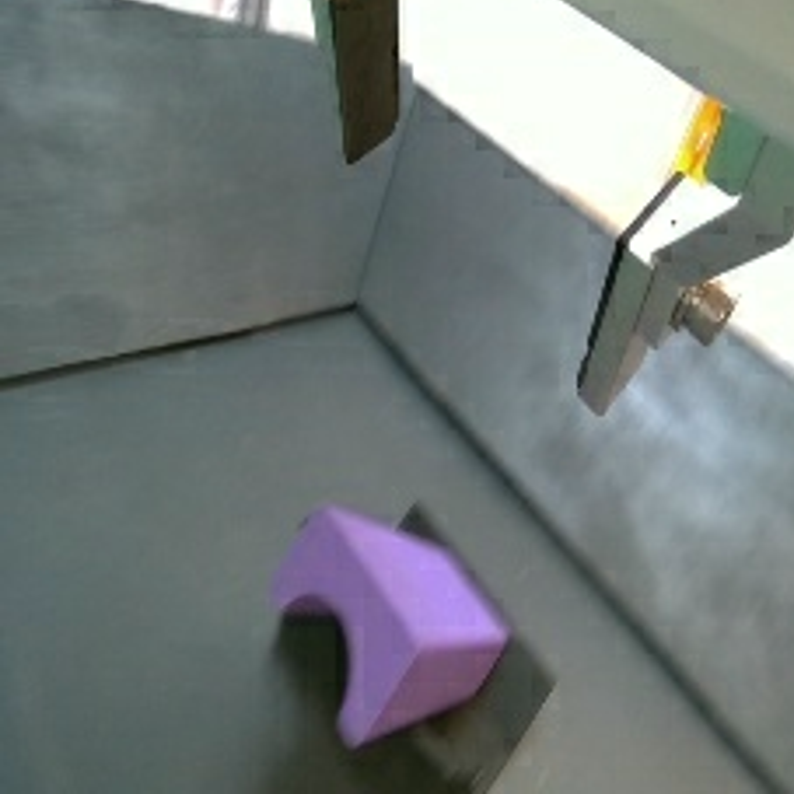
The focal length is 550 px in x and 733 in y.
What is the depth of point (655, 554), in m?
0.420
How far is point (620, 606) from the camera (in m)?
0.415
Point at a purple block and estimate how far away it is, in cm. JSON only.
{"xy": [421, 641], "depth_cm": 19.4}
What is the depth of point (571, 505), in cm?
44.6
